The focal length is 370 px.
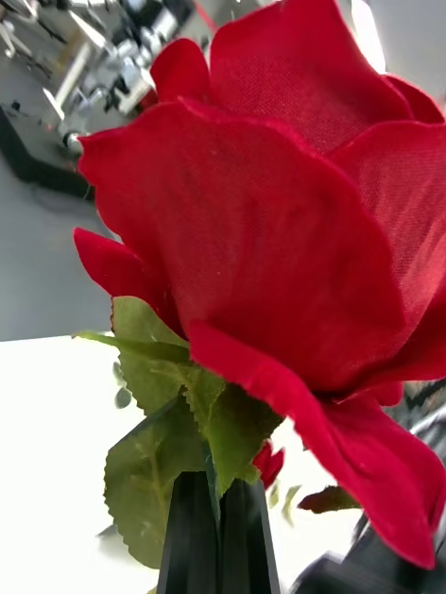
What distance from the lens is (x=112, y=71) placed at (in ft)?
7.565

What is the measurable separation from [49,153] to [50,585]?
2.519m

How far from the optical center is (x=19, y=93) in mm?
3046

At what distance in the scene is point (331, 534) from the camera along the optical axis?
27.08 inches

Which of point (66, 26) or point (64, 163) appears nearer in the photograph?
point (64, 163)

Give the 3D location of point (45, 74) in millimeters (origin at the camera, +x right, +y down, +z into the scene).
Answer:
(-1897, -2392, 3925)

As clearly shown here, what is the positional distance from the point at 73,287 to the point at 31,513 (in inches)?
65.61

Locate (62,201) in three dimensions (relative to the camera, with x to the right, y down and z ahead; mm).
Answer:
(-1065, -635, 2451)

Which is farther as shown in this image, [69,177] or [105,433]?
[69,177]

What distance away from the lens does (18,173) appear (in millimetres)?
2260

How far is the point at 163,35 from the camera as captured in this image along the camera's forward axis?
7.346 feet

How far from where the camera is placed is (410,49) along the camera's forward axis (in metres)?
3.813

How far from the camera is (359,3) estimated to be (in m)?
3.869

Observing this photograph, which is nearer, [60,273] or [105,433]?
[105,433]

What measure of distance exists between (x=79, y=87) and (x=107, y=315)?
157.0 centimetres

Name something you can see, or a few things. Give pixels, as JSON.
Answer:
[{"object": "red rose", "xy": [309, 214]}]

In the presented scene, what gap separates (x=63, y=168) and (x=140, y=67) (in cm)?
80.4

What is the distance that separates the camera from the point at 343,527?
2.376 feet
